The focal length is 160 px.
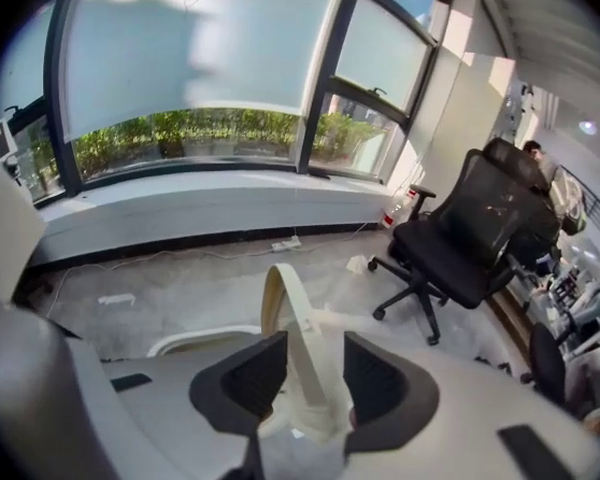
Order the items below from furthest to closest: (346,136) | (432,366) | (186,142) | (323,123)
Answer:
1. (346,136)
2. (323,123)
3. (186,142)
4. (432,366)

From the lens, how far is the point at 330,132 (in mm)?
1123

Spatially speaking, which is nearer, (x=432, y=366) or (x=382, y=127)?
(x=432, y=366)

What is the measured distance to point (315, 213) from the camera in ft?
3.645

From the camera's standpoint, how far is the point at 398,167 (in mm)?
1294

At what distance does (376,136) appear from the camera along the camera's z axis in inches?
48.82

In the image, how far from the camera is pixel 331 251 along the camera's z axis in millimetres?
1132

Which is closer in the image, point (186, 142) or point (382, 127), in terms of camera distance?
point (186, 142)

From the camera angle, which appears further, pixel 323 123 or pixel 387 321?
pixel 323 123

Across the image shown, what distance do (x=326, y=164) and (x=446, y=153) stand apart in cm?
95.9

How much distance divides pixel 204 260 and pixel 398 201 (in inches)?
58.44

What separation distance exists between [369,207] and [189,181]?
1263 mm

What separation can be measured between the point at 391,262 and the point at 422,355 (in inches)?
28.05

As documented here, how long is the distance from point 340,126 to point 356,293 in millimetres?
1222

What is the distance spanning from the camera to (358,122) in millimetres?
1113

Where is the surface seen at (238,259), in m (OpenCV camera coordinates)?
(-0.368, 0.115, 0.936)

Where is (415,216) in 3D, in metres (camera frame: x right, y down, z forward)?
(0.643, -0.139, 0.778)

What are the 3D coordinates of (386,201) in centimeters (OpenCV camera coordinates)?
(74.3, -34.1, 127.7)

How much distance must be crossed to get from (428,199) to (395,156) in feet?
1.739

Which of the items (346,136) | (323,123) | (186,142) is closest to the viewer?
(186,142)

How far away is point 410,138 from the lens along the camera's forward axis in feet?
3.684

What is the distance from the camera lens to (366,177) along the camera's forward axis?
4.636 feet

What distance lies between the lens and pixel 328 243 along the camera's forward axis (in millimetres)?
1191
